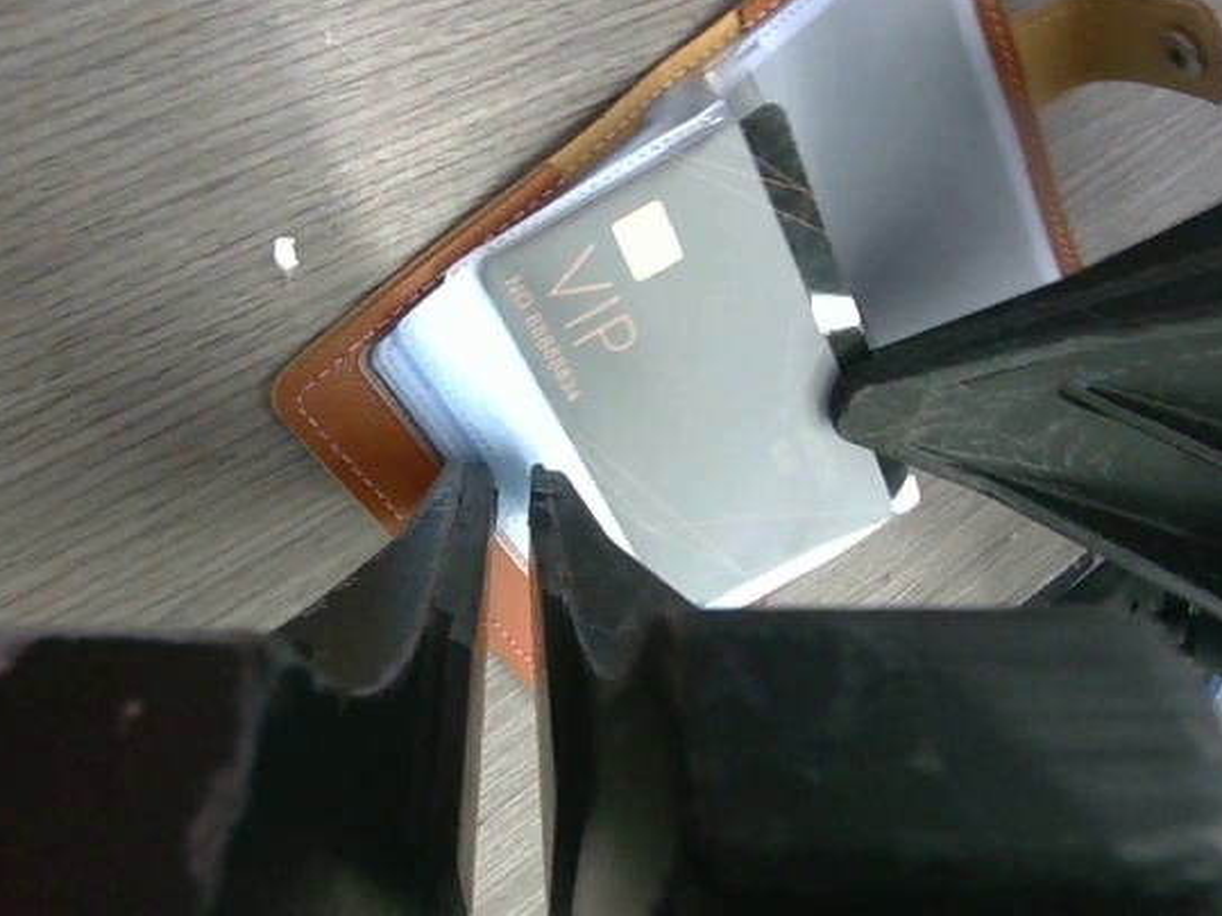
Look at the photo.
**Question:** Which is further off, the grey credit card or the card holder at (1109, 32)?
**Answer:** The card holder.

**Question:** width of the grey credit card (metres)? Roughly is fine.
**Answer:** 0.05 m.

